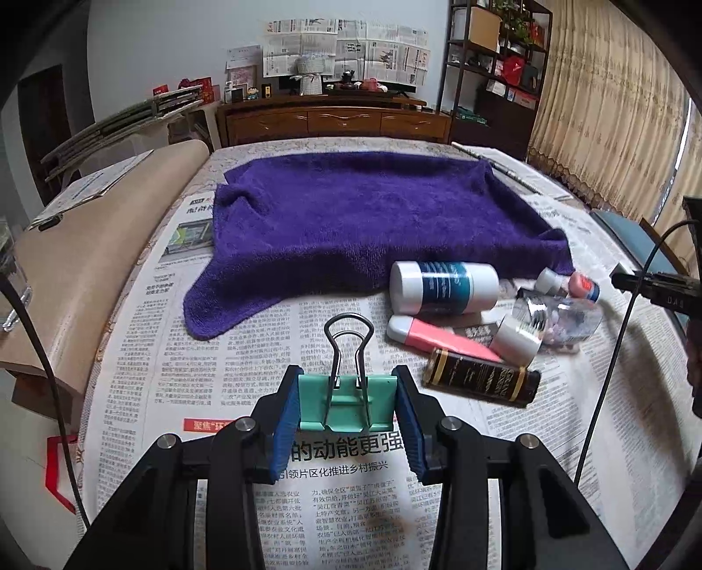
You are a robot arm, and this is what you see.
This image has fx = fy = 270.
Query: distance from the green binder clip at 348,401 to the newspaper at 219,351?
Result: Roughly 0.102 m in a straight line.
Query: distance from the spot at pixel 325,221 to the spot at pixel 363,264?
Result: Roughly 0.096 m in a straight line.
Query: distance from the spot at pixel 551,280 to the spot at pixel 531,187?
Result: Roughly 0.335 m in a straight line.
Query: distance from the spot at pixel 528,301 to the spot at pixel 554,342?
Result: Roughly 0.046 m in a straight line.
Query: what is distance of the newspaper at 219,351 to the camera
Result: Estimated at 0.162 m.
Query: What depth would a depth sensor at the camera report for the green binder clip at 348,401?
Result: About 0.106 m from the camera.
